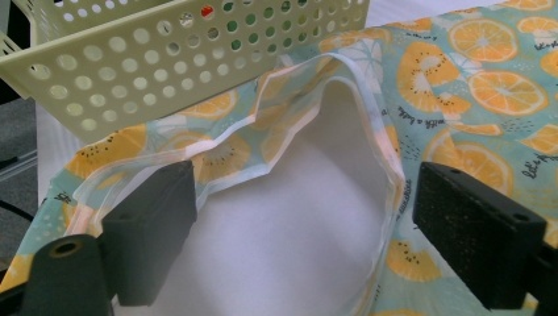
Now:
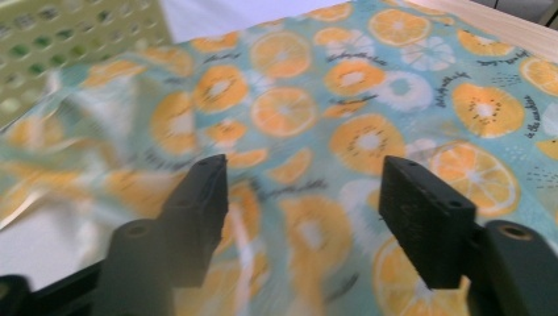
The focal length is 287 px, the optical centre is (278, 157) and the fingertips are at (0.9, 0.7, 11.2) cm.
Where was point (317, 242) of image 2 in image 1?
out of view
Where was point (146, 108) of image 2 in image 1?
[389, 69]
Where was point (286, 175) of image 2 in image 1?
[541, 146]
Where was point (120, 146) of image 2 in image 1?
[376, 100]
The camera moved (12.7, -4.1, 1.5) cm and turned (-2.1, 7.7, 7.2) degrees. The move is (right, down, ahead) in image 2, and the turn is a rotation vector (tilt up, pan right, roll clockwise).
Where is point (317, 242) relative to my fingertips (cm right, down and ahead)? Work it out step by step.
Match in image 1: out of view, so can't triangulate
Estimated depth ≈ 15.0 cm
Right of the camera = (x − centre x) × depth / focal length = (317 − 278) × 15.0 / 287 = 2.0 cm
Down from the camera = (y − centre y) × depth / focal length = (242 − 157) × 15.0 / 287 = 4.4 cm
Offset = (right, down, depth) − fingertips = (2.0, 4.4, 15.0) − (0.9, 0.7, 11.2) = (1.1, 3.7, 3.8) cm
Is that point where the fingertips would close? no
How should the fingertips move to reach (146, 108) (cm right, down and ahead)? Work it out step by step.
Match in image 1: (389, 69)
Lens distortion: small
Without the rotation = (389, 69) rotated by (2.1, -7.7, -7.2) degrees = (336, 50)
Shift in x = 336 − 146 = 190 px
Pixels from centre = 336 − 278 = 58 px
Depth = (focal length × move right − pixels from centre × move ahead) / shift = (287 × 12.7 − 58 × 1.5) / 190 = (3644.9 − 87) / 190 = 3557.9 / 190 = 18.7 cm
Right of the camera = (x − centre x) × depth / focal length = (146 − 278) × 18.7 / 287 = -8.6 cm
Down from the camera = (y − centre y) × depth / focal length = (108 − 157) × 18.7 / 287 = -3.2 cm
Offset = (right, down, depth) − fingertips = (-8.6, -3.2, 18.7) − (0.9, 0.7, 11.2) = (-9.5, -3.9, 7.5) cm
Is that point where the fingertips would close? no
